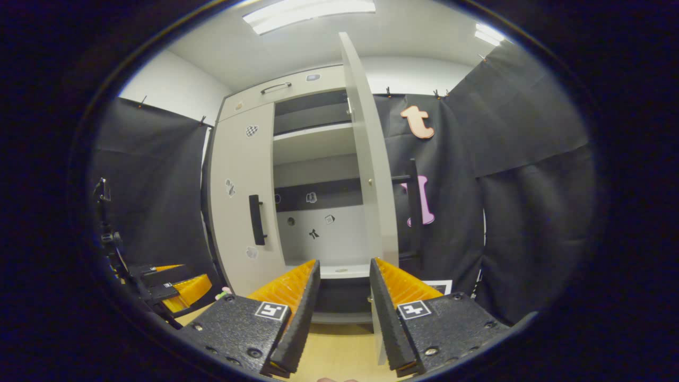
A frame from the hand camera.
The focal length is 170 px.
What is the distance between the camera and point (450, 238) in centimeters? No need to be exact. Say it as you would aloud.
eighty-three centimetres
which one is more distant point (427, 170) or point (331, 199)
point (427, 170)
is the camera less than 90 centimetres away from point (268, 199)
yes
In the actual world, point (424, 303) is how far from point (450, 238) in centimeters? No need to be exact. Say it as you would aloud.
one hundred one centimetres
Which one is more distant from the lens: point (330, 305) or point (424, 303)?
point (330, 305)
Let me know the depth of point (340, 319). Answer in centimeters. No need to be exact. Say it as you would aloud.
forty-eight centimetres
